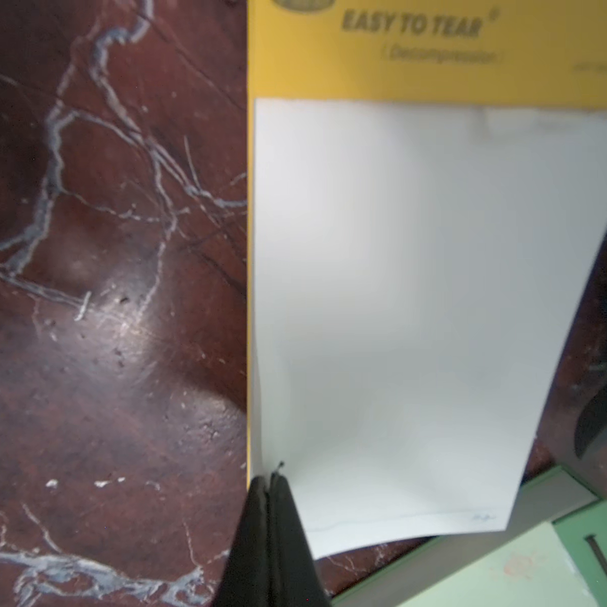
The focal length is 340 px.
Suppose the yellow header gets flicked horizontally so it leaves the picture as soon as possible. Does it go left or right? Right.
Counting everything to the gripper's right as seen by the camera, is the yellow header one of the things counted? Yes.
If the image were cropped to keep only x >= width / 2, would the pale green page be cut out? No.
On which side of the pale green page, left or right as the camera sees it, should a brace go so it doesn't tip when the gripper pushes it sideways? Right.
